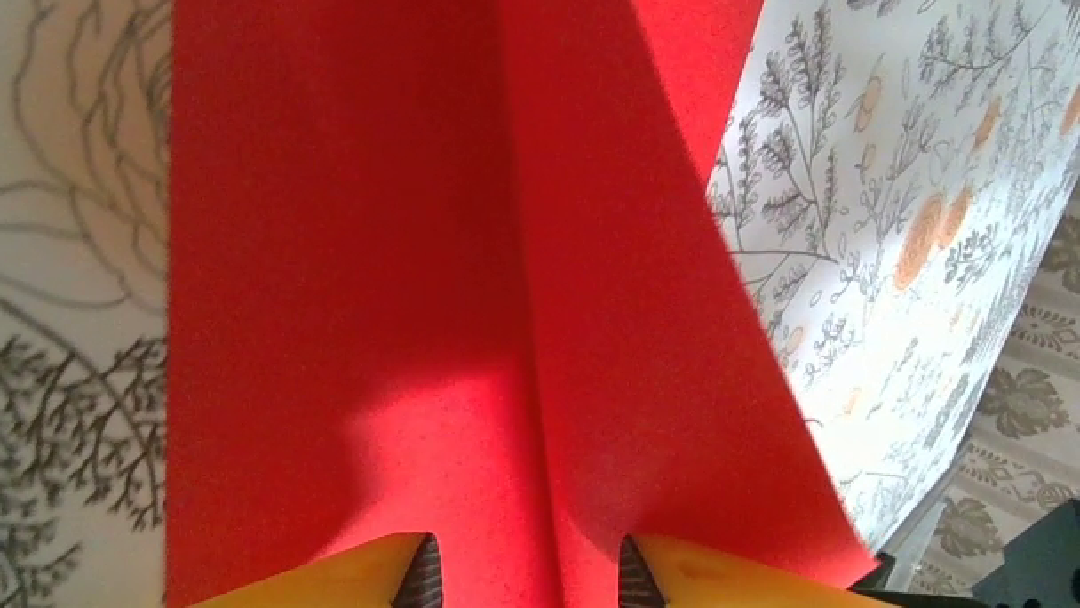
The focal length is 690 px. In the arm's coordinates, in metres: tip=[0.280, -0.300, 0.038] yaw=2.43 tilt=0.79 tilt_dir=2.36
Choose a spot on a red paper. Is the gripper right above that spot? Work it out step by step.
Red paper: at (466, 319)
Where the gripper would land: (429, 485)
Offset right in the image ≈ 0.010 m
Offset up in the image ≈ 0.026 m
Image right, in the arm's axes = (cos(yaw), sin(yaw)) = (cos(2.43), sin(2.43)) = (-0.757, 0.653)
Image up, in the arm's axes = (-sin(yaw), cos(yaw)) = (-0.653, -0.757)
Move = offset right · image right + offset up · image up = 0.010 · (-0.757, 0.653) + 0.026 · (-0.653, -0.757) = (-0.025, -0.013) m
Target = tip + move = (0.280, -0.300) + (-0.025, -0.013) = (0.255, -0.313) m
Length of the move = √((-0.025)² + (-0.013)²) = 0.028 m
Lined up (within 0.02 m)? 0.028 ≥ 0.02, so no
